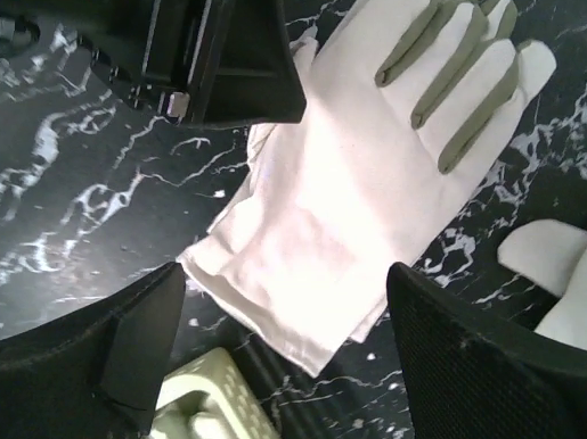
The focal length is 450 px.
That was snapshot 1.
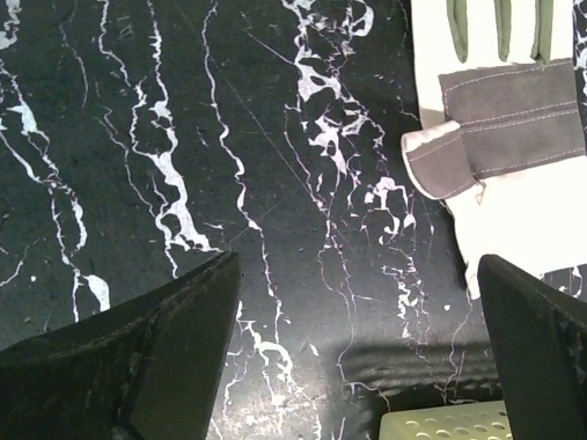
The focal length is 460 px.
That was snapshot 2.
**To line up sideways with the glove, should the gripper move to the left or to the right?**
right

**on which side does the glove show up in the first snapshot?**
right

